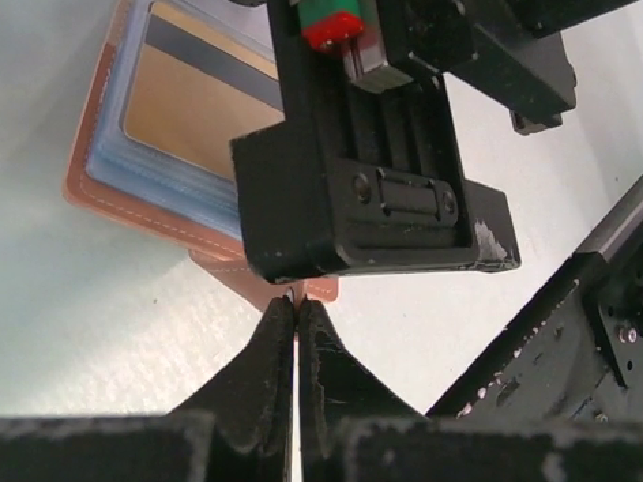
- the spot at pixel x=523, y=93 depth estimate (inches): 4.7
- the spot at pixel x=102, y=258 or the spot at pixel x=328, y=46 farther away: spot at pixel x=102, y=258
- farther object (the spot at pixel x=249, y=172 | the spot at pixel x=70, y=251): spot at pixel x=70, y=251
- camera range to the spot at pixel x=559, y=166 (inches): 13.4
